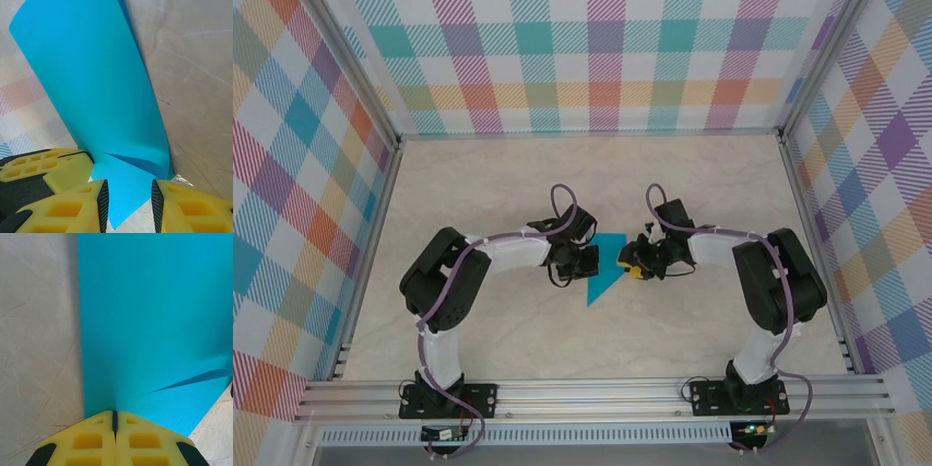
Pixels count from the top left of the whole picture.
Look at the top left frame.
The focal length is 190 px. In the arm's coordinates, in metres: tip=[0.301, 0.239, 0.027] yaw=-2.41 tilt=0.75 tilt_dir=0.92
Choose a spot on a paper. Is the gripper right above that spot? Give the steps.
Paper: at (95, 83)
Going straight down, the gripper lands at: (150, 169)
Offset right in the picture ≈ -0.038 m
Offset up in the picture ≈ 0.039 m
Picture right, in the arm's axes = (cos(yaw), sin(yaw)) = (cos(-2.41), sin(-2.41)) = (-0.744, -0.668)
Picture up, in the arm's axes = (-sin(yaw), cos(yaw)) = (0.668, -0.744)
Move = offset right * picture right + offset up * picture up = -0.038 * (-0.744, -0.668) + 0.039 * (0.668, -0.744) = (0.054, -0.004) m
Target = tip + move = (0.301, 0.239) + (0.054, -0.004) = (0.355, 0.235) m
Distance to move = sqrt(0.054^2 + (-0.004)^2) = 0.054 m
Lined up (within 0.02 m)? 0.054 >= 0.02, so no
